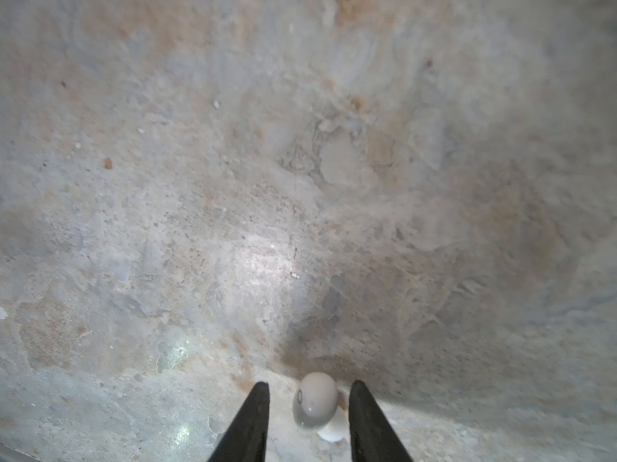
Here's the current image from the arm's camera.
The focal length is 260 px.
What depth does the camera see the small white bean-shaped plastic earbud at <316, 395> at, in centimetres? 8.8 cm
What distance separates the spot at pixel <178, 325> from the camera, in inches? 4.2 in
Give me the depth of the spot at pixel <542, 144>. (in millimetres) 64 mm
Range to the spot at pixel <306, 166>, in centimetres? 7.7 cm
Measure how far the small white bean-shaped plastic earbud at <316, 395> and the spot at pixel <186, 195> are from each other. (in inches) 3.1 in
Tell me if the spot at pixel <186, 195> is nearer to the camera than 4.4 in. yes
